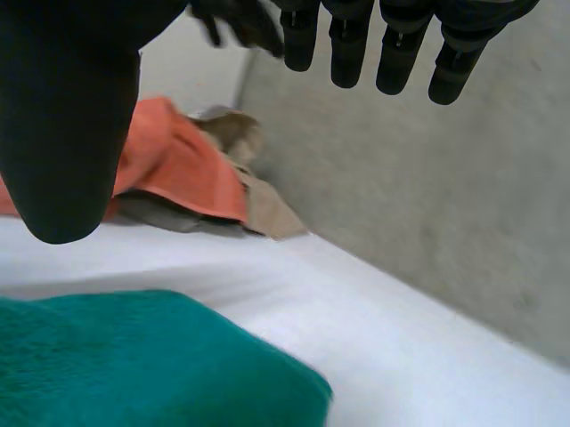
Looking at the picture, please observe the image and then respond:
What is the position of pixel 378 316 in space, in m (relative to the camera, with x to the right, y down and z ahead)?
(0.129, 0.142, 0.470)

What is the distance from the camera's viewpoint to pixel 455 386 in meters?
0.366

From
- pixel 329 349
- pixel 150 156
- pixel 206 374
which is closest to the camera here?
pixel 206 374

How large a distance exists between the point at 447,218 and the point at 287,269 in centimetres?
32.5

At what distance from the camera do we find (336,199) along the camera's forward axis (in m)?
0.778

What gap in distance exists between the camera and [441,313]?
1.873 ft

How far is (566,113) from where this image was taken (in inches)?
21.05

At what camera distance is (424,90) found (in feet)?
2.173

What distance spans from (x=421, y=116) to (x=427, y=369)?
0.467 m

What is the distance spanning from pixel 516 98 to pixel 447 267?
0.309 metres

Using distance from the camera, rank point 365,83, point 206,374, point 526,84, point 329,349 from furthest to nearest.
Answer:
point 365,83
point 526,84
point 329,349
point 206,374

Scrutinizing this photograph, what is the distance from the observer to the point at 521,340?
0.566 meters

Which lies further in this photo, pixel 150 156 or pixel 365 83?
pixel 365 83

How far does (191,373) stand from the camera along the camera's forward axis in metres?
0.236

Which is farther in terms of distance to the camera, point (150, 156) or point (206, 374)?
point (150, 156)

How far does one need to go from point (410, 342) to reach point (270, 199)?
1.240 feet

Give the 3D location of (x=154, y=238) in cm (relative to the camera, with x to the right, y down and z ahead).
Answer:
(-17.5, 3.9, 48.2)

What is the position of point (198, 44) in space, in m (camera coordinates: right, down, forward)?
(-0.198, -0.393, 0.827)

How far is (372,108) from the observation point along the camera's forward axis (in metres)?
0.726

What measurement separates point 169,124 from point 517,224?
58.1 cm

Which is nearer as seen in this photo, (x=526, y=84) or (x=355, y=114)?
(x=526, y=84)

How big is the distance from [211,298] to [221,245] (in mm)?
159

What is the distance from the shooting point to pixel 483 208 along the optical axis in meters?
0.604
